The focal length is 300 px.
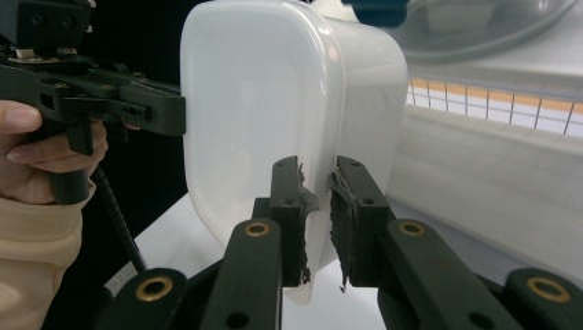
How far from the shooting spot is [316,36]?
0.095 m

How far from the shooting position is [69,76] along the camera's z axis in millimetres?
202

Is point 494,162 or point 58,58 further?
point 494,162

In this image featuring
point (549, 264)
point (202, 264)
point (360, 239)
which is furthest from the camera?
point (202, 264)

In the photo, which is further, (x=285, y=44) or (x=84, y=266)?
(x=84, y=266)

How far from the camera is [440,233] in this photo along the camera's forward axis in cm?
32.2

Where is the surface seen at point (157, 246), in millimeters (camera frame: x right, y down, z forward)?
(-220, 134, 491)

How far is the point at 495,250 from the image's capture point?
0.288m

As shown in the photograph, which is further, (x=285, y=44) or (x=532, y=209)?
(x=532, y=209)

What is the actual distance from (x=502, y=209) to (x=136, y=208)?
133.8 cm

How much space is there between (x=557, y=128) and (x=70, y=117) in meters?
0.454

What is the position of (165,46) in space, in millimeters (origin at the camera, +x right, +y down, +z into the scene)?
(-479, -461, 1142)

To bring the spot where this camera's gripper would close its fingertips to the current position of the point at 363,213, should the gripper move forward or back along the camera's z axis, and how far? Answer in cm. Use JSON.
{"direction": "back", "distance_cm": 4.0}

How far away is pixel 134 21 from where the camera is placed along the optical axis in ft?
3.419

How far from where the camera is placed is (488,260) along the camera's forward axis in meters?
0.285

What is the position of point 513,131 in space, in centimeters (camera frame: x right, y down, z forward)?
(26.3, -4.1, 34.9)

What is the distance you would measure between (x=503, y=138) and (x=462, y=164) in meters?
0.058

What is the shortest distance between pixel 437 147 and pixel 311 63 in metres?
0.333

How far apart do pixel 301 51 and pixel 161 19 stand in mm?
1220

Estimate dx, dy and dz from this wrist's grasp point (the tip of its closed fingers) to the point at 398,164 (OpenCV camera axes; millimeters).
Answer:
(130, -10, 273)

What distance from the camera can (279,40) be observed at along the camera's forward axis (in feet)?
0.351

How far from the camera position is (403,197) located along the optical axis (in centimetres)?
35.2

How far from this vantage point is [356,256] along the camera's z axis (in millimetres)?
76

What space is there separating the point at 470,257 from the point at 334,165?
267 mm

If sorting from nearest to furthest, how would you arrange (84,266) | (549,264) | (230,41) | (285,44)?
1. (285,44)
2. (230,41)
3. (549,264)
4. (84,266)

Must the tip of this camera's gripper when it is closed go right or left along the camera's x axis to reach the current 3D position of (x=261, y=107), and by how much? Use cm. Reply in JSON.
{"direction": "left", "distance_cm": 2.2}

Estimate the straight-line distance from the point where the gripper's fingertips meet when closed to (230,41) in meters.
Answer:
0.081
